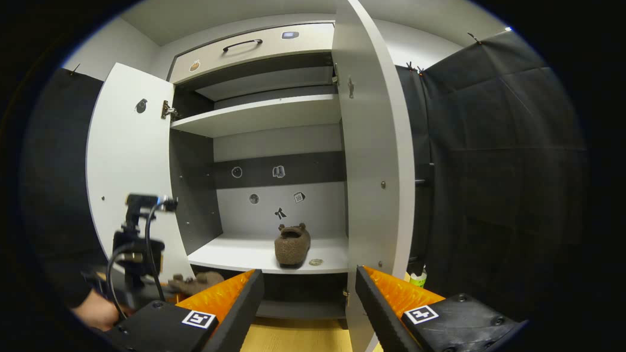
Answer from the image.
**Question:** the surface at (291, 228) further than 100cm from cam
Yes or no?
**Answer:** no

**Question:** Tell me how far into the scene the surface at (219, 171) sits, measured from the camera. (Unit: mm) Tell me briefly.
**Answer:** The distance between the lens and the surface at (219, 171) is 717mm.

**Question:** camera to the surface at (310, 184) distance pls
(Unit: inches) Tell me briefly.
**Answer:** The surface at (310, 184) lies at roughly 28.0in from the camera.

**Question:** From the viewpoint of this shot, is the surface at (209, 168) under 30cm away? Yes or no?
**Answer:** no

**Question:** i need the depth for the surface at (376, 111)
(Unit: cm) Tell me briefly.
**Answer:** In camera coordinates, the surface at (376, 111) has a depth of 18.2cm.

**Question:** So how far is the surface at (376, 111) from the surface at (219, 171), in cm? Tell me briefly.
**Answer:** distance from the surface at (376, 111) to the surface at (219, 171) is roughly 69.9cm

